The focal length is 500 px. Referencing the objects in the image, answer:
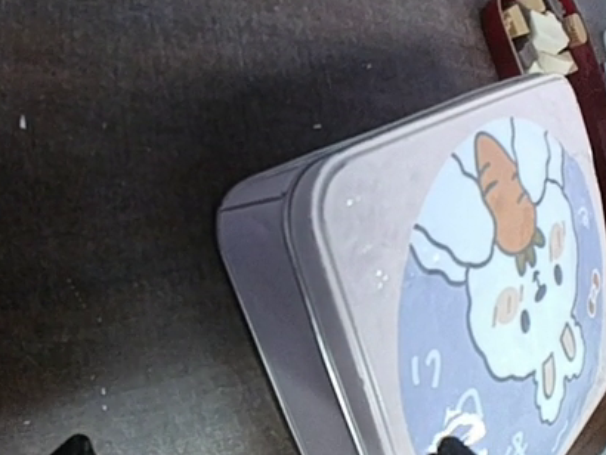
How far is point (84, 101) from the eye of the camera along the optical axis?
15.6cm

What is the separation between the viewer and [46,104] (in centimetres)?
14.8

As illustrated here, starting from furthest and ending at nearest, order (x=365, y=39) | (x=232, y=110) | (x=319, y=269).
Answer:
1. (x=365, y=39)
2. (x=232, y=110)
3. (x=319, y=269)

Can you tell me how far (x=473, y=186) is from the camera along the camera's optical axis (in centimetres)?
17.2

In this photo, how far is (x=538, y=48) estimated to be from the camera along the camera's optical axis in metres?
0.300

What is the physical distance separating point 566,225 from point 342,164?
0.131 meters

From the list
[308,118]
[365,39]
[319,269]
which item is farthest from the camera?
[365,39]

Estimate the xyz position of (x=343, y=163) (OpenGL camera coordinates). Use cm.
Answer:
(1.2, 1.8, -14.2)

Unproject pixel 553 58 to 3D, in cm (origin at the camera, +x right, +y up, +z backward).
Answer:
(17.6, 11.5, -30.3)

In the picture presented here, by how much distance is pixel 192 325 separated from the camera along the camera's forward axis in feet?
0.567

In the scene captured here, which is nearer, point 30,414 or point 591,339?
point 30,414

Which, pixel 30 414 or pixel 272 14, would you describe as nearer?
pixel 30 414

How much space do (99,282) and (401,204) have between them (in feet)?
0.332

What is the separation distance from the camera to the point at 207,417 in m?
0.173

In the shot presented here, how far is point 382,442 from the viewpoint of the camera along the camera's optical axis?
0.141 metres

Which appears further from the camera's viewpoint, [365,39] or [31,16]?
[365,39]

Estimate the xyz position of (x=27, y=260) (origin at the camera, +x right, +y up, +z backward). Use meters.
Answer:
(-0.088, -0.011, -0.142)

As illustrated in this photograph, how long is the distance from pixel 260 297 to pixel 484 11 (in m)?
0.255

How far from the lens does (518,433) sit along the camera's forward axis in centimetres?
17.9

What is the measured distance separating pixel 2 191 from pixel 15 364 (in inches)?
2.21

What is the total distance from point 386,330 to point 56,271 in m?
0.106

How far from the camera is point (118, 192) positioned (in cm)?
16.1

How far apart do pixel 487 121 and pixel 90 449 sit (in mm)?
168
